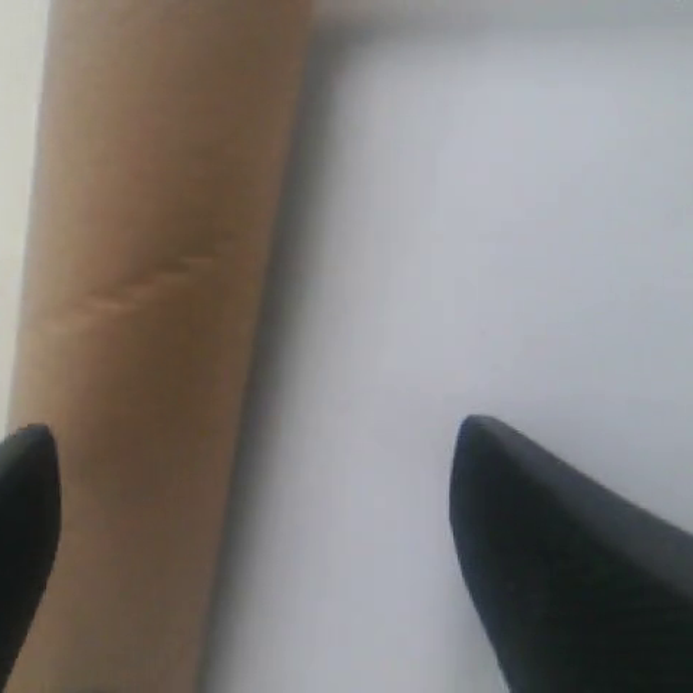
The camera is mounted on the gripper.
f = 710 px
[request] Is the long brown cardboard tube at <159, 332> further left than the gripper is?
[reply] yes
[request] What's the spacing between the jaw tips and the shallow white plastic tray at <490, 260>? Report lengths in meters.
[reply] 0.062
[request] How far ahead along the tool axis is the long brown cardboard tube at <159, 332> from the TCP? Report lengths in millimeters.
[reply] 32
